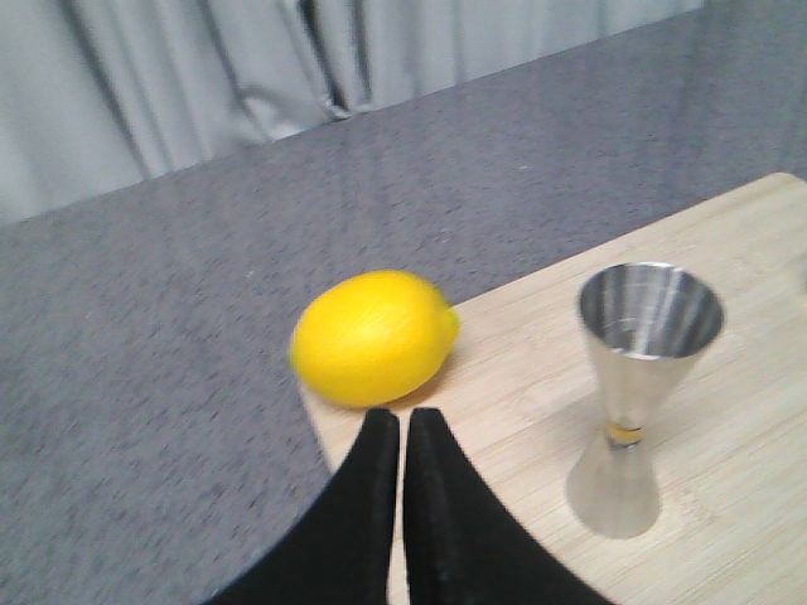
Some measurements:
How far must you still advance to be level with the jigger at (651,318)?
0.110 m
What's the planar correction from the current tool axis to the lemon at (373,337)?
Left: 0.012 m, then down: 0.060 m
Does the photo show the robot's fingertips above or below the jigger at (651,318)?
Below
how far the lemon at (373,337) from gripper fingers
0.183 m
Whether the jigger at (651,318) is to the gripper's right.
Yep
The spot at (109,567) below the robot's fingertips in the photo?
Yep
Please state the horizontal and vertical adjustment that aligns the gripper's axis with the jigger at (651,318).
Right: 0.092 m, then down: 0.022 m
